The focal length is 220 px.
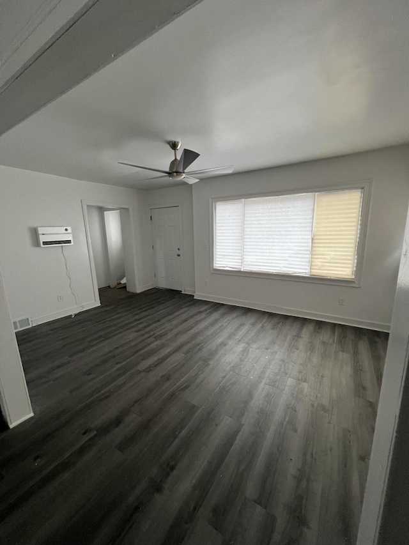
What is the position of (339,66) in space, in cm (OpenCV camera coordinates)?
(83, -126, 132)

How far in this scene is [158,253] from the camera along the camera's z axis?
214 inches

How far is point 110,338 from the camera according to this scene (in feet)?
9.80

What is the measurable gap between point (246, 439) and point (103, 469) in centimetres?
95

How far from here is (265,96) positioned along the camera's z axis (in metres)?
1.59

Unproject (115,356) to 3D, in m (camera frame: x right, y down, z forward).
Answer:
(-1.06, 0.99, 2.56)

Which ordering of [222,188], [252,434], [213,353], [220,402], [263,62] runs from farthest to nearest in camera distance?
[222,188], [213,353], [220,402], [252,434], [263,62]

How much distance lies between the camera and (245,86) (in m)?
1.48

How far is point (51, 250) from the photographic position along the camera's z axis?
3629mm

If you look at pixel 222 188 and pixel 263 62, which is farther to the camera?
pixel 222 188

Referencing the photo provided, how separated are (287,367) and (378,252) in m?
2.04

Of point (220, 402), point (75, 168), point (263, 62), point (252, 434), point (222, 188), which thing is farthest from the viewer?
point (222, 188)

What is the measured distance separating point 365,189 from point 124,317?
13.4ft

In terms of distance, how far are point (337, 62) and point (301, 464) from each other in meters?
2.48

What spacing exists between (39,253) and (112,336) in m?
1.88

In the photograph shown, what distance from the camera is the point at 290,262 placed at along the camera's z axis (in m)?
3.56

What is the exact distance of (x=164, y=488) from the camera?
126 centimetres

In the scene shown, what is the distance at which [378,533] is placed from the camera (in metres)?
0.30

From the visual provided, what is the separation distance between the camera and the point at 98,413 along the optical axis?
5.83 feet

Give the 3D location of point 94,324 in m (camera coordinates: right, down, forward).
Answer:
(-1.77, 0.84, 3.50)

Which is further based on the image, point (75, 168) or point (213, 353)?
point (75, 168)

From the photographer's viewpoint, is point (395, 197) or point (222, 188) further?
point (222, 188)

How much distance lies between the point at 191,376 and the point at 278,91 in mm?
2517
